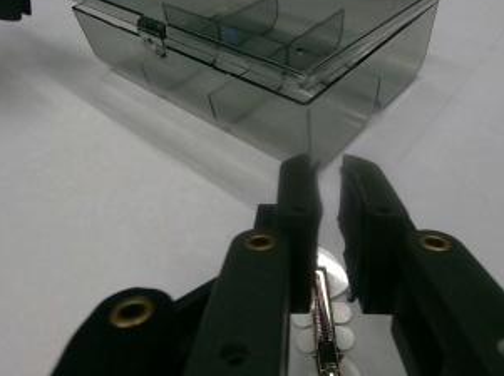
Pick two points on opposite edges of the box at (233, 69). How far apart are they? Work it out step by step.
True size ≈ 19.1 cm
Edges: (114, 69), (417, 69)
Size in the image = 417 - 114 = 303 px
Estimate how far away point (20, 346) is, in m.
0.124
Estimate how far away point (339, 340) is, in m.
0.119
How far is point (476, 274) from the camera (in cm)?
6.2
